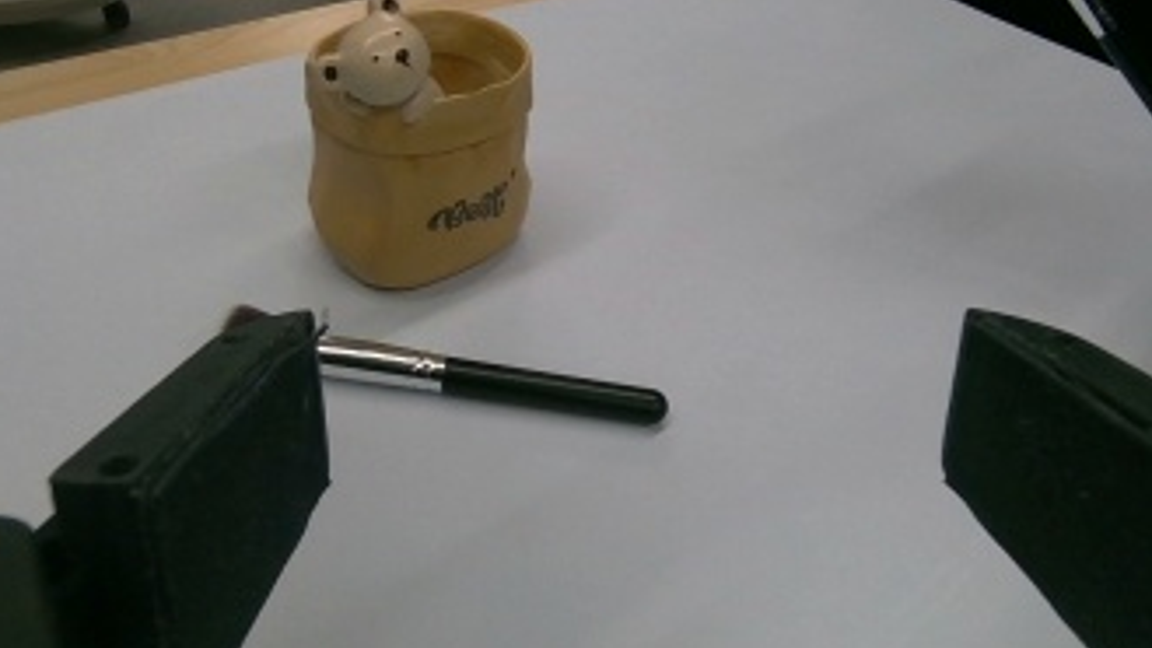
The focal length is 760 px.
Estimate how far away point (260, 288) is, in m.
0.283
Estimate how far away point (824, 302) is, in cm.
30.3
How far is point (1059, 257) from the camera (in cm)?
33.7
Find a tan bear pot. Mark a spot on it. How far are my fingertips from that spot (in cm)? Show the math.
Where the fingertips would meet: pixel (622, 354), depth: about 11.4 cm
Tan bear pot: pixel (418, 187), depth: about 25.7 cm
Forward = object depth - fingertip depth = 25.7 - 11.4 = 14.3 cm
Right of the fingertips: about -5.7 cm
Down from the fingertips: about -4.7 cm
Straight-line distance = sqrt(forward^2 + right^2 + down^2) = sqrt(14.3^2 + (-5.7)^2 + (-4.7)^2) = 16.1 cm
